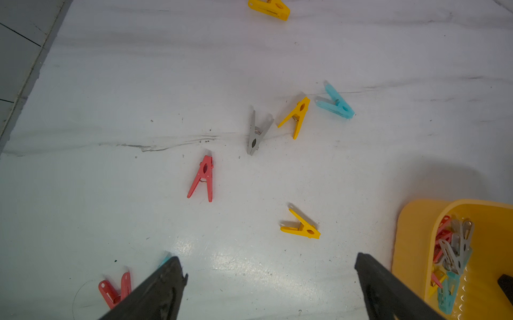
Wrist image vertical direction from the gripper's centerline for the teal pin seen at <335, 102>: up
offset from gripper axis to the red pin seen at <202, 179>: left by 0.08 m; down by 0.04 m
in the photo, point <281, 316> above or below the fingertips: below
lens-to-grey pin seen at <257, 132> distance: 0.25 m
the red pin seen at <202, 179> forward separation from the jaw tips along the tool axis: 0.14 m
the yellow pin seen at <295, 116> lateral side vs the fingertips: right
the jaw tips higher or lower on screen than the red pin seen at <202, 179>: lower
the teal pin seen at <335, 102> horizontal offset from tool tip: right by 0.11 m
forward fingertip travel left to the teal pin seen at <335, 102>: 0.21 m
